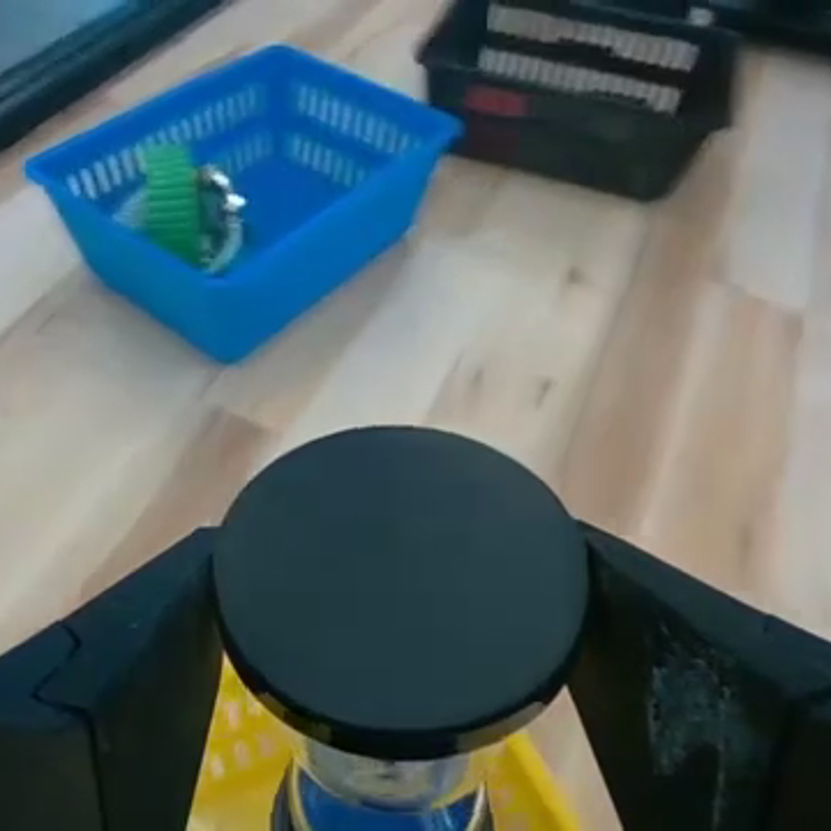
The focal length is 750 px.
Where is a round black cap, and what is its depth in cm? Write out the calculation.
Pixel: (400, 555)
Endpoints: (215, 593), (587, 593)
Span in pixels = 587 − 215 = 372 px
Physical span ≈ 4.4 cm
Distance from the camera = focal length × physical span / span in pixels = 750 × 4.4 / 372 = 8.9 cm
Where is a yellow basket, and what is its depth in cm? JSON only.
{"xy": [245, 753], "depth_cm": 19.9}
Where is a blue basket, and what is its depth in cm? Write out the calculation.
Pixel: (328, 146)
Endpoints: (105, 282), (371, 83)
Span in pixels = √((371 − 105)² + (282 − 83)²) = 332 px
Physical span ≈ 15.3 cm
Distance from the camera = focal length × physical span / span in pixels = 750 × 15.3 / 332 = 34.6 cm
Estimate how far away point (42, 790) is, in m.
0.05
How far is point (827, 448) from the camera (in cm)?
29.0
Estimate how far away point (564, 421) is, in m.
0.29
